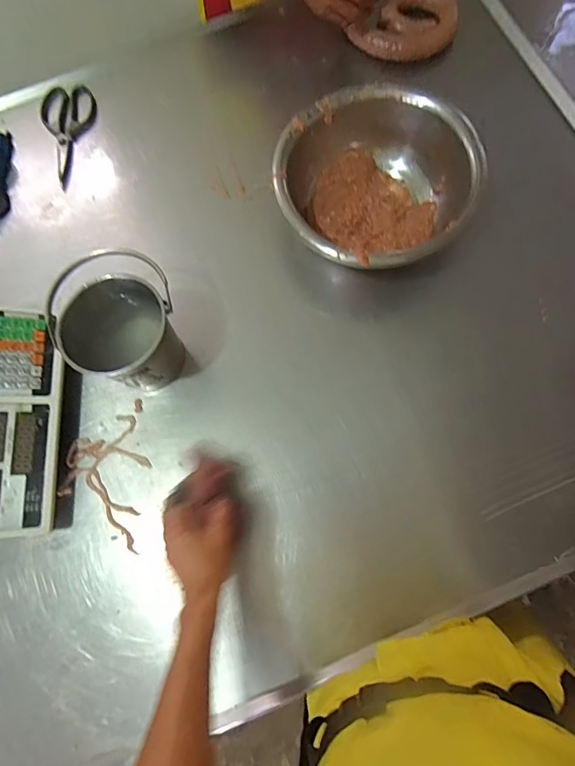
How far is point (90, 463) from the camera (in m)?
0.609
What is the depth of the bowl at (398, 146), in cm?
65.0
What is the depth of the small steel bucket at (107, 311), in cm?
59.0
